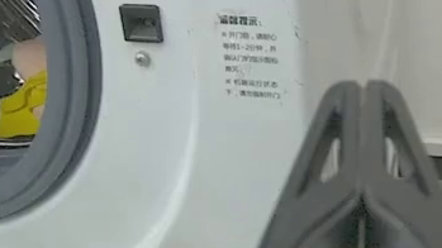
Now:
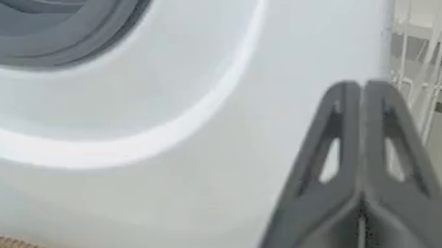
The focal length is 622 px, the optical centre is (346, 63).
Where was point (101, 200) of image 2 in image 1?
out of view
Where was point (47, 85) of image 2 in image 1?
out of view
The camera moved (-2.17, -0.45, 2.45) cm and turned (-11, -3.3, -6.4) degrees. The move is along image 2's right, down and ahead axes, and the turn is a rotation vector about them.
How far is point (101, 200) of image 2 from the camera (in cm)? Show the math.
Match in image 1: out of view, so can't triangulate
Depth ≈ 48.5 cm
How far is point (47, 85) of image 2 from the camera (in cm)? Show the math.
Match in image 1: out of view, so can't triangulate
Depth ≈ 45.7 cm
